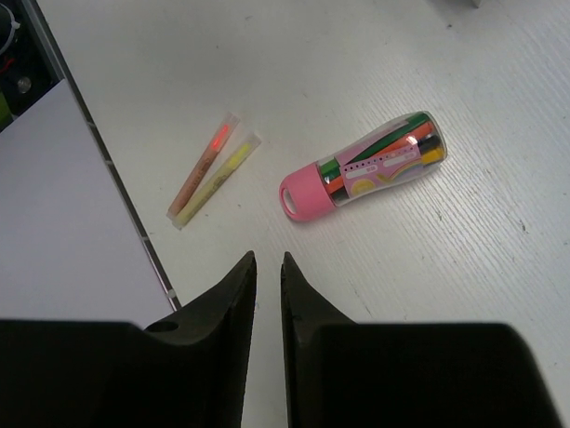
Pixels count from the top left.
The estimated distance from pixel (357, 38) to the pink tube near (364, 167) is 0.135 m.
From the viewpoint of this photo, the pink tube near (364, 167) is 0.279 m away.
From the viewpoint of this photo, pixel (553, 193) is 0.278 m away.
The photo places pixel (95, 78) at a depth of 0.410 m.
Looking through the camera, pixel (357, 38) is about 0.331 m away.
From the lens, pixel (297, 133) is about 0.338 m away.
